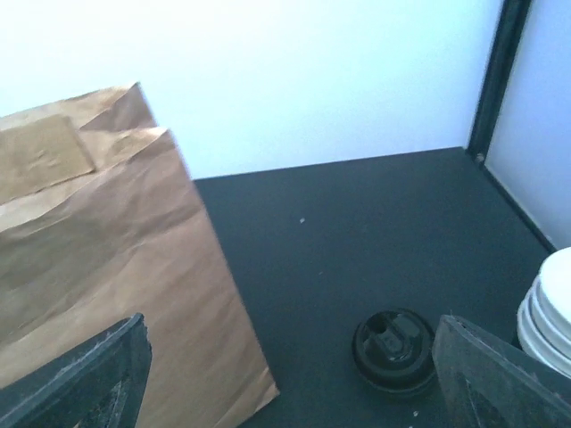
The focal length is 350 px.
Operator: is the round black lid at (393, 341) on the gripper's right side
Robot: Yep
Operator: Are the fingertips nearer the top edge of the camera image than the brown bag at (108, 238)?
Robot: Nope.
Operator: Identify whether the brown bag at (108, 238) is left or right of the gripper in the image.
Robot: The answer is left.
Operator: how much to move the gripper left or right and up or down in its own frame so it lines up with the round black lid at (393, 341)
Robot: The gripper should go 104 mm right and 188 mm down.
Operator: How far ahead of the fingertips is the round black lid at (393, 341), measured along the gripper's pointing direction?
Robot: Around 183 mm forward.
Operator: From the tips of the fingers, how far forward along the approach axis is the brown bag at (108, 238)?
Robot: Looks like 64 mm.
